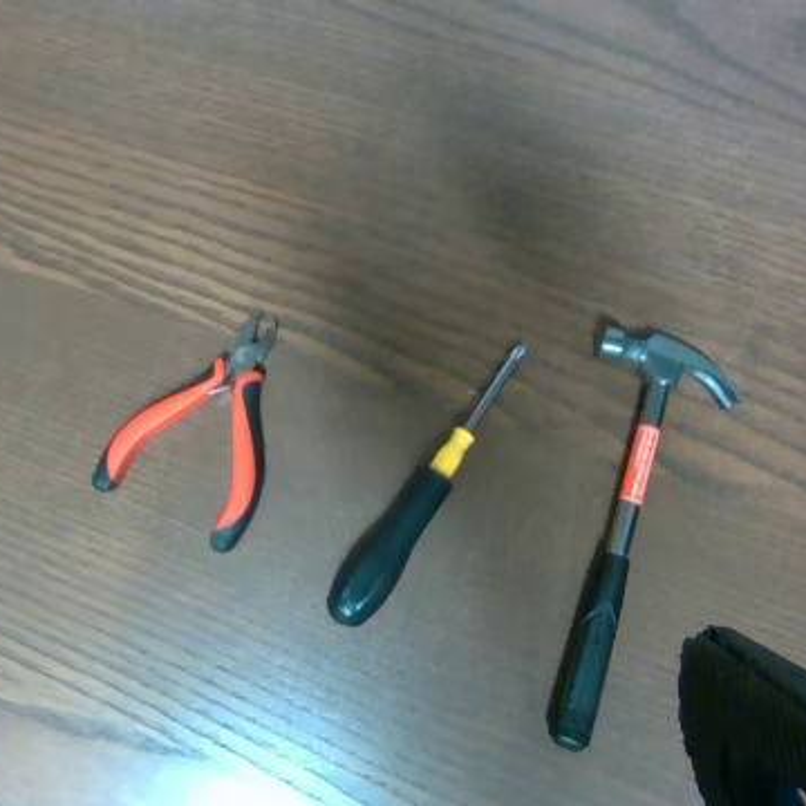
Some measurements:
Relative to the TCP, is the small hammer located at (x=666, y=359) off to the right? Yes.
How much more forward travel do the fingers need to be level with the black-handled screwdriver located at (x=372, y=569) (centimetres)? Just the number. 17.9
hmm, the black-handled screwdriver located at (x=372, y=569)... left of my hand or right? right
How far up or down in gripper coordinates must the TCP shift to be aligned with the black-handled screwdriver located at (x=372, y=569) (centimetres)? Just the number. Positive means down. 13.0
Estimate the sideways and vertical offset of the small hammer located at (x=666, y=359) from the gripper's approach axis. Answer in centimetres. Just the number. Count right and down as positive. (15.4, 5.5)
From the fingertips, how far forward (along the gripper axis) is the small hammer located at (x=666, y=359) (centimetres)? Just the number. 23.6
